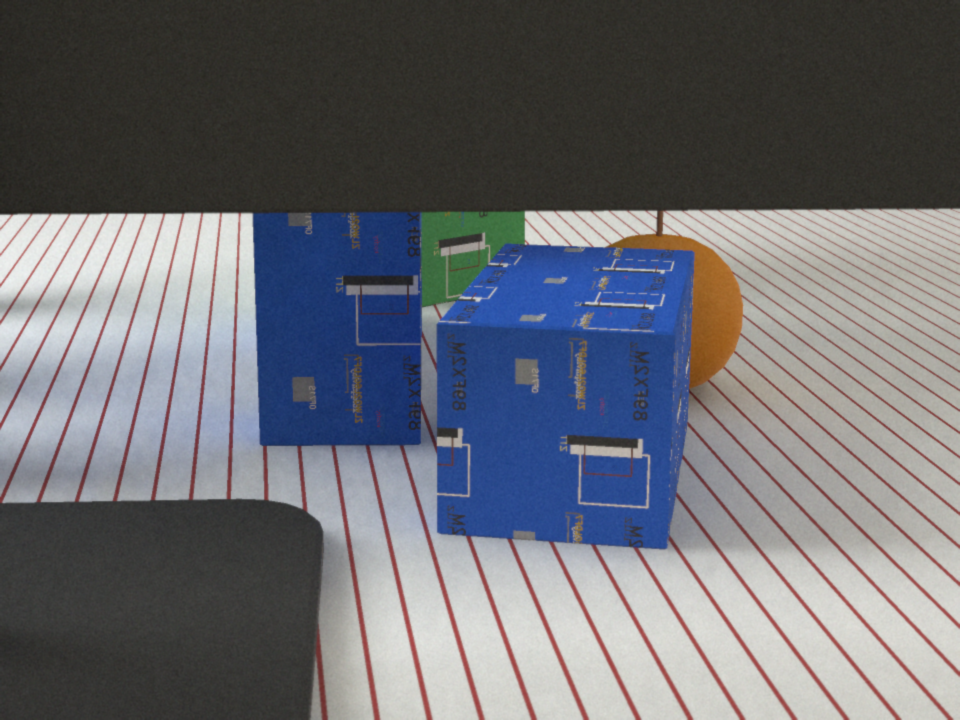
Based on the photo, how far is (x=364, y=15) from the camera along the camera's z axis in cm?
36.1

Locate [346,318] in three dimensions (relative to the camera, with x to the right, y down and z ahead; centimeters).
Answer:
(-4.6, -1.4, 54.9)

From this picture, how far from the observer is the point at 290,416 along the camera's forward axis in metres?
0.56

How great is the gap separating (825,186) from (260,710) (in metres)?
0.18

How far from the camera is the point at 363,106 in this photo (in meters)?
0.37

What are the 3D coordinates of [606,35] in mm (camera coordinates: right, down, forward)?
(29, -74, 365)

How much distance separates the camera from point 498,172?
0.37 meters

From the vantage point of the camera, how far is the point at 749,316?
2.477ft

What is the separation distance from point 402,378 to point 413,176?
0.628ft

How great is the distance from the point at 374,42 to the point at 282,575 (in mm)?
146

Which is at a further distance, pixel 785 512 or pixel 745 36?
pixel 785 512

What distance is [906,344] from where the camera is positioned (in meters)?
0.70

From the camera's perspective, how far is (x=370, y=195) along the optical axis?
371mm

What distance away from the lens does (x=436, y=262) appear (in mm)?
769

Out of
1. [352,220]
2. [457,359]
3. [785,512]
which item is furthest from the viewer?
[352,220]

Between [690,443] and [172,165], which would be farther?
[690,443]

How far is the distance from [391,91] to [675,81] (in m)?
0.07
